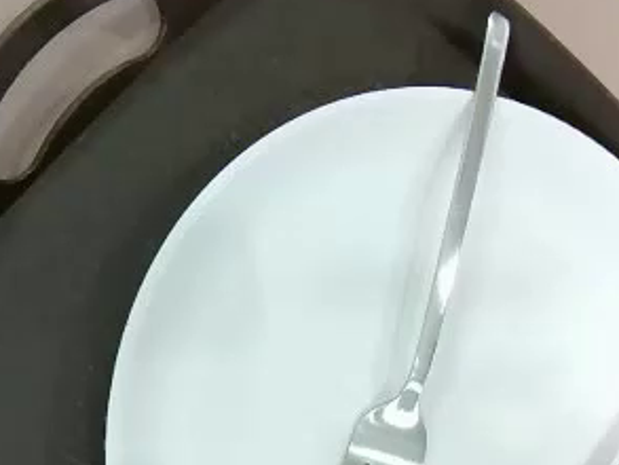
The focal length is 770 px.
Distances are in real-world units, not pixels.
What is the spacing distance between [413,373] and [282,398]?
0.151 feet

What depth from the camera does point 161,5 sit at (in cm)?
26.7

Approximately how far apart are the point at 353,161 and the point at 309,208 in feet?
0.077

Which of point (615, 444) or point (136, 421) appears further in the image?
point (615, 444)

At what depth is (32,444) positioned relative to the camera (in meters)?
0.221

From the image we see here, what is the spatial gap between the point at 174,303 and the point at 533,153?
146 millimetres

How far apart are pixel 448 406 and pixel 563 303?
0.204 feet

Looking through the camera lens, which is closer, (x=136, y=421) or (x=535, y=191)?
(x=136, y=421)

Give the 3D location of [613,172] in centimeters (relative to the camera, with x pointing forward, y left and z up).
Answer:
(28.9, -12.0, 2.7)

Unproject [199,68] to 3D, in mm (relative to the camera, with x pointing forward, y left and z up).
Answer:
(275, 39, 60)

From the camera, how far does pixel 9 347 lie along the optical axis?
0.227 metres

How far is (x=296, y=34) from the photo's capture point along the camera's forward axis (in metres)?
0.290

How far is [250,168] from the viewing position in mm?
244

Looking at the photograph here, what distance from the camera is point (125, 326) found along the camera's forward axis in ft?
0.793

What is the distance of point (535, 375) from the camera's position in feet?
0.876

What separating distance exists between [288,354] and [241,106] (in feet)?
0.305

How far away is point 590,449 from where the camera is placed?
0.865 feet

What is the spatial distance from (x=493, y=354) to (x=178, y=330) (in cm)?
11.2

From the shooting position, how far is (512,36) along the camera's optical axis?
0.974 feet

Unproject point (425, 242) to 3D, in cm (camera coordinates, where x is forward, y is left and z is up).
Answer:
(26.3, -4.0, -0.3)
